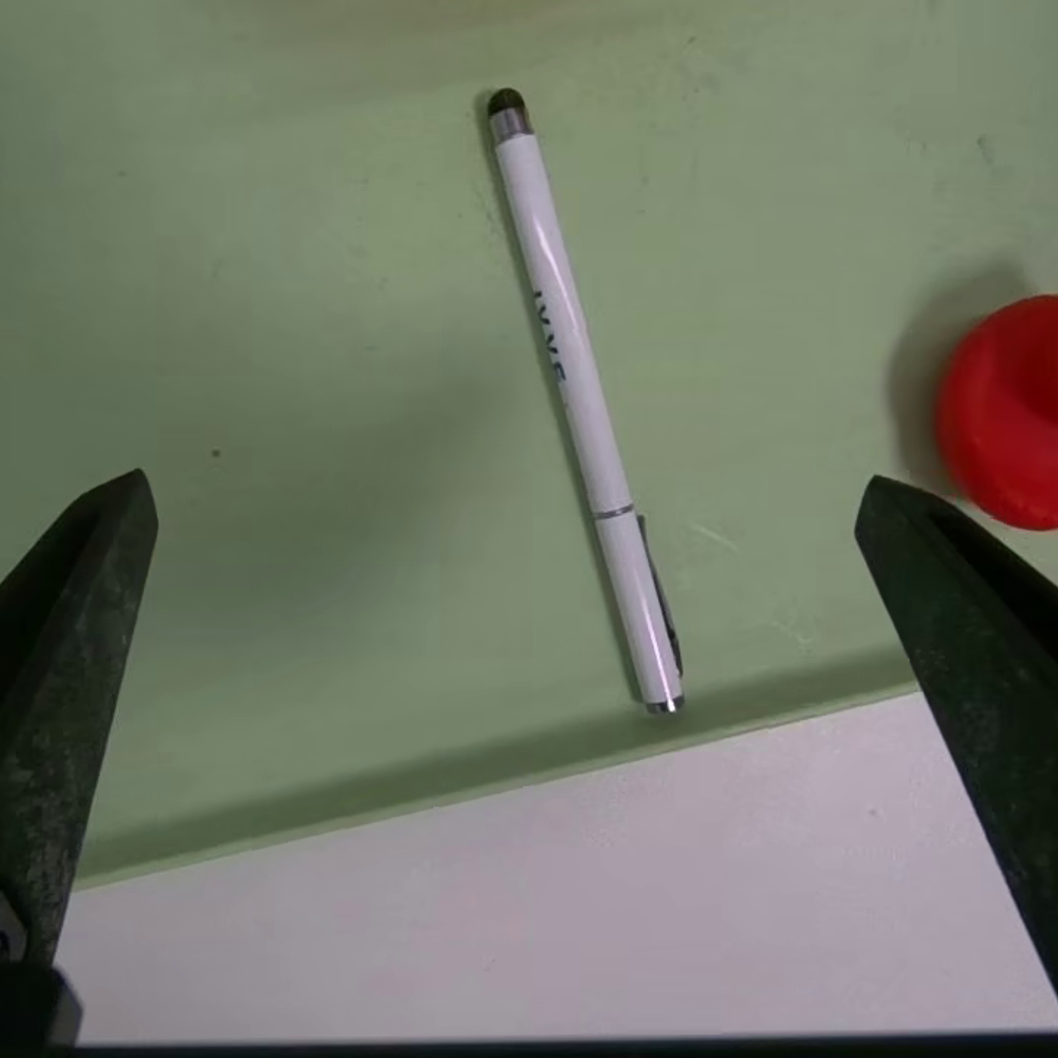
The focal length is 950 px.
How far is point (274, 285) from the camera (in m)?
0.206
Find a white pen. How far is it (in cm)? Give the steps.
Position in the image: (520, 159)
Edge pixels: (500, 90), (669, 712)
Size in the image = sqrt((669 - 500)^2 + (712 - 90)^2) = 645 px
Actual size: about 13.9 cm
Depth = focal length * actual size / size in the image = 950 * 13.9 / 645 = 20.5 cm
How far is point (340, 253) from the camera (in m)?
0.206
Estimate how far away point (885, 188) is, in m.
0.208
